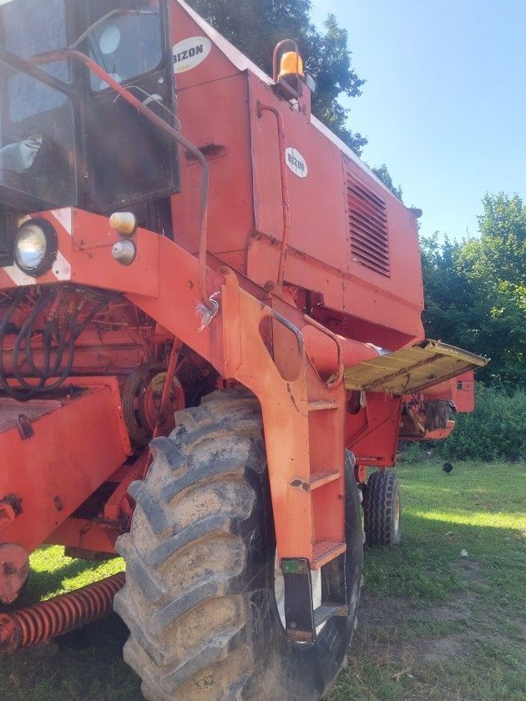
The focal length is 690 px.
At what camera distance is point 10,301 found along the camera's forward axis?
308cm

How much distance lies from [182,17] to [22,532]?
287cm

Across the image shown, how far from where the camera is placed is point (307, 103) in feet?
14.4

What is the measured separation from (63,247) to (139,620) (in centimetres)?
134

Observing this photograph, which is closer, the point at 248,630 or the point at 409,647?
the point at 248,630

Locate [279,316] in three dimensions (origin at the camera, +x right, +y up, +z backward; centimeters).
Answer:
(6, 13, -272)

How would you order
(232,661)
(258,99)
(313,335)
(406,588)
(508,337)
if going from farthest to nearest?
(508,337) > (406,588) > (258,99) > (313,335) > (232,661)

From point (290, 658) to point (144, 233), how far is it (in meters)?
1.75

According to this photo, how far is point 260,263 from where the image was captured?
351 centimetres

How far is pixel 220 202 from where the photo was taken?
3495 mm

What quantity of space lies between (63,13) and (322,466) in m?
2.18

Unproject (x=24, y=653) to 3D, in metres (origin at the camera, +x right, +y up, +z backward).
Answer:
(-1.25, -1.59, -3.52)

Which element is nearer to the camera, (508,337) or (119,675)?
(119,675)

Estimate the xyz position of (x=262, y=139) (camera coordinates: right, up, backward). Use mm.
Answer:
(-4, 1086, -3623)

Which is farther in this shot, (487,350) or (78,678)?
(487,350)

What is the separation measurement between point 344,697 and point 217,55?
128 inches

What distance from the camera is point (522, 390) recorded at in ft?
60.9

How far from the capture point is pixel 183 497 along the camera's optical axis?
96.3 inches

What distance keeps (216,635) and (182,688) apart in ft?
0.72

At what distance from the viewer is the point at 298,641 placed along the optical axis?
102 inches

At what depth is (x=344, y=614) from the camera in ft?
10.1

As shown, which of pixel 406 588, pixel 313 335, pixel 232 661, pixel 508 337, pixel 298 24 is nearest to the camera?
pixel 232 661

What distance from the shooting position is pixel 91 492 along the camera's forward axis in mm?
3023
